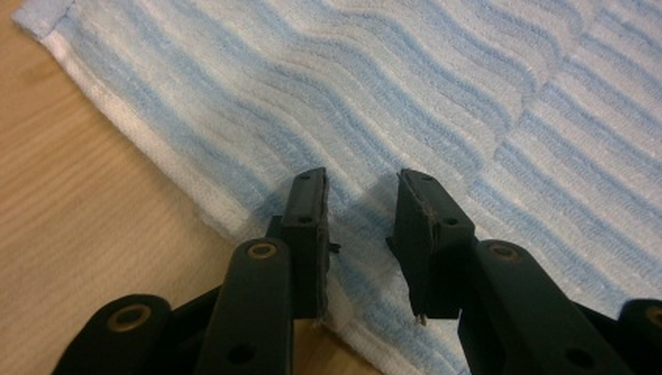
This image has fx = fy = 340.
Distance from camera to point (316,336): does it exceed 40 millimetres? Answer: yep
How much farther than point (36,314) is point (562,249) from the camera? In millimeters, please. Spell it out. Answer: twenty-one millimetres
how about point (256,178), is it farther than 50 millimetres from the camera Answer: yep
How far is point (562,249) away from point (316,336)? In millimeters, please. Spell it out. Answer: ninety-two millimetres
